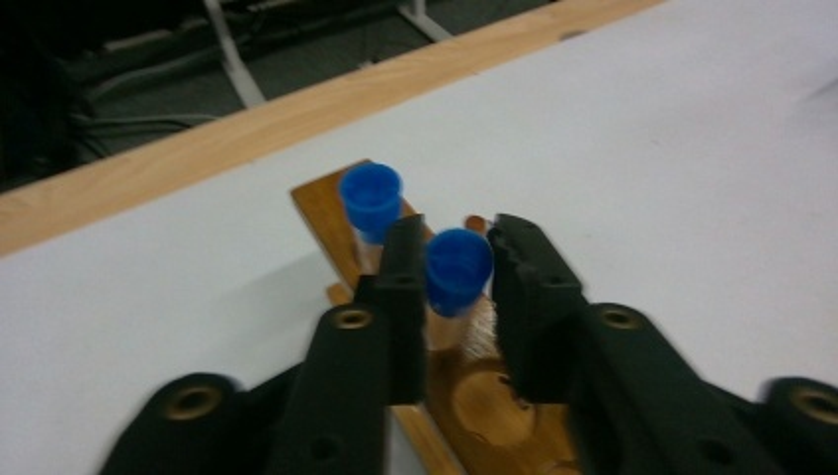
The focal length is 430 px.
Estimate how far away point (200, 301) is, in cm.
23.5
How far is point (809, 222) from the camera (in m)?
0.255
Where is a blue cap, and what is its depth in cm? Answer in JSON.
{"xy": [457, 252], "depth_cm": 8.7}
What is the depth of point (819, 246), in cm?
24.4
